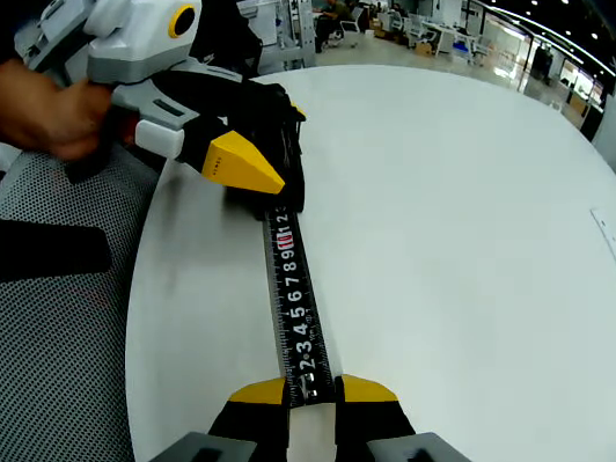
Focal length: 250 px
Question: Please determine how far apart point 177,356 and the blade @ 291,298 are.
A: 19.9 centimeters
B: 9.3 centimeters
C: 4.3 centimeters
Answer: B

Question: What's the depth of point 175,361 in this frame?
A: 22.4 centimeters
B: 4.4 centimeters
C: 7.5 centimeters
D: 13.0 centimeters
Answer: D

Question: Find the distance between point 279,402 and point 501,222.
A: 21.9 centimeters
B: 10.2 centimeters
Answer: A

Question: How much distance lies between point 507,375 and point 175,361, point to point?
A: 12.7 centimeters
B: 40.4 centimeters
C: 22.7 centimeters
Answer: C

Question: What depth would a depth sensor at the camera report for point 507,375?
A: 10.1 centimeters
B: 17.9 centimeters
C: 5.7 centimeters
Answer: A

